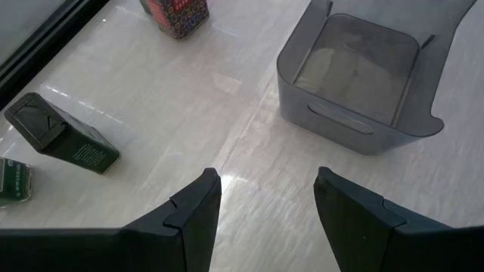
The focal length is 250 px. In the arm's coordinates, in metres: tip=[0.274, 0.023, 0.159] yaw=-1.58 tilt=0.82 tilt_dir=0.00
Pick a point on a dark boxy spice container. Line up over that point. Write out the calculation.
Dark boxy spice container: at (65, 136)
Where the gripper would land: (257, 225)
Gap right in the picture ~ -0.159 m
Gap up in the picture ~ 0.060 m
Picture right, in the arm's axes = (cos(yaw), sin(yaw)) = (cos(-1.58), sin(-1.58)) = (-0.009, -1.000)
Picture up, in the arm's axes = (-sin(yaw), cos(yaw)) = (1.000, -0.009)
Move = gap right * picture right + gap up * picture up = -0.159 * (-0.009, -1.000) + 0.060 * (1.000, -0.009) = (0.061, 0.158) m
Goal = tip + move = (0.274, 0.023) + (0.061, 0.158) = (0.335, 0.181) m
Distance to move = sqrt(0.061**2 + 0.158**2) = 0.169 m
Lined up to begin with (within 0.02 m)? 0.169 >= 0.02, so no
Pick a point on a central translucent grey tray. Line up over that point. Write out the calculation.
Central translucent grey tray: at (352, 75)
Where the gripper would land: (257, 225)
Gap right in the picture ~ 0.117 m
Gap up in the picture ~ 0.166 m
Picture right, in the arm's axes = (cos(yaw), sin(yaw)) = (cos(-1.58), sin(-1.58)) = (-0.009, -1.000)
Picture up, in the arm's axes = (-sin(yaw), cos(yaw)) = (1.000, -0.009)
Move = gap right * picture right + gap up * picture up = 0.117 * (-0.009, -1.000) + 0.166 * (1.000, -0.009) = (0.165, -0.118) m
Goal = tip + move = (0.274, 0.023) + (0.165, -0.118) = (0.439, -0.095) m
Distance to move = sqrt(0.165**2 + (-0.118)**2) = 0.203 m
Lined up to begin with (within 0.02 m)? 0.203 >= 0.02, so no
